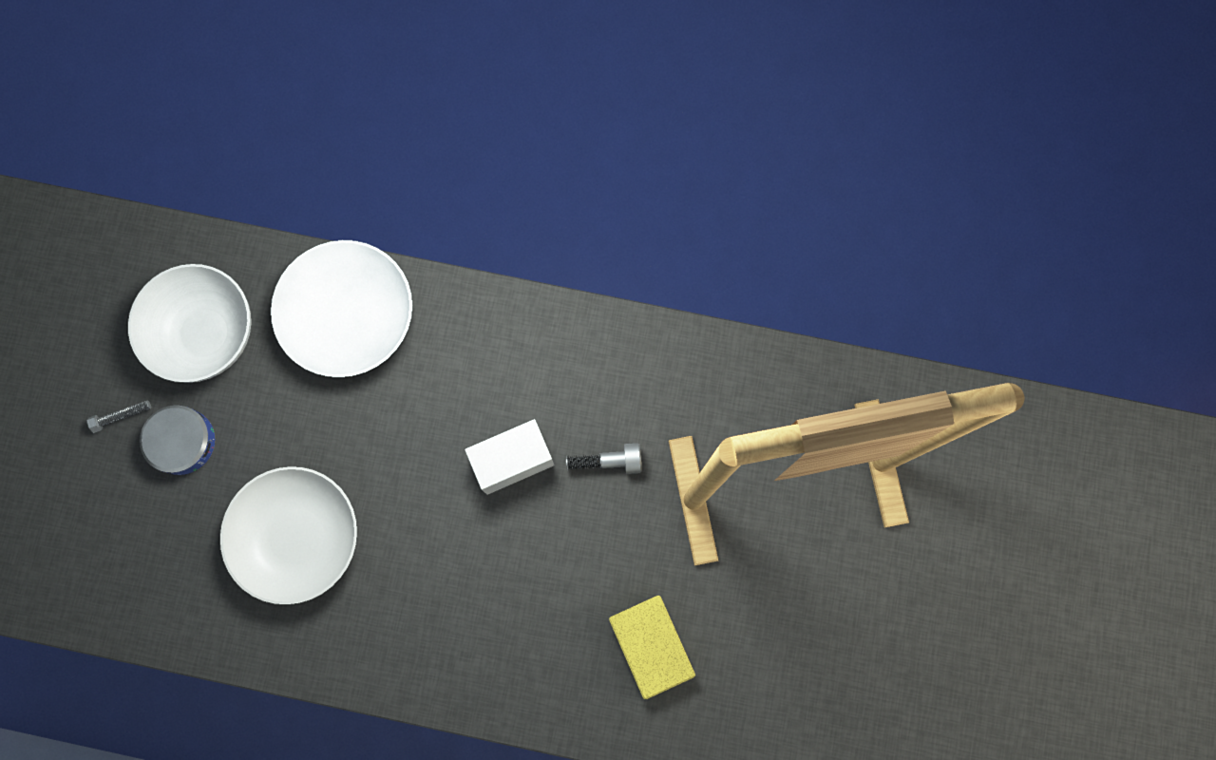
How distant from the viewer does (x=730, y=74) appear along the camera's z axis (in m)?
2.281

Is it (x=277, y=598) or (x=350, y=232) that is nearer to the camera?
(x=277, y=598)

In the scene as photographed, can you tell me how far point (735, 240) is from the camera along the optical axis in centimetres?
221.2

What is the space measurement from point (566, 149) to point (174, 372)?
1.052 metres

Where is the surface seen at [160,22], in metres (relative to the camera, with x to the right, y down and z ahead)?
(-0.920, -0.735, 2.304)

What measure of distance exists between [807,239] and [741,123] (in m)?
0.276

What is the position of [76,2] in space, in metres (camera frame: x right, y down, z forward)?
(-1.096, -0.779, 2.313)

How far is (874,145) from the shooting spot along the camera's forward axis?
225.1 cm

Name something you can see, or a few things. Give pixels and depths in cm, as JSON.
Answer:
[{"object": "box", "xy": [509, 457], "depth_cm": 136.3}, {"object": "bowl", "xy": [189, 323], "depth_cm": 146.1}]

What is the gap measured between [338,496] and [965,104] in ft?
5.054

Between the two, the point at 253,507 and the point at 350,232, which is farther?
the point at 350,232

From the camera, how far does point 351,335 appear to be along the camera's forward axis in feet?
4.781

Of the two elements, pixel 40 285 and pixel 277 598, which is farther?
pixel 40 285

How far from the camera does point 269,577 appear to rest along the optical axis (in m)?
1.390

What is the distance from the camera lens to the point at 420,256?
2.207 meters

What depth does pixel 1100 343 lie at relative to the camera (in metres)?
2.172

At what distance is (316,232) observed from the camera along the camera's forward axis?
2.216m

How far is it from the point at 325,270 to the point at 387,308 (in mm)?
94
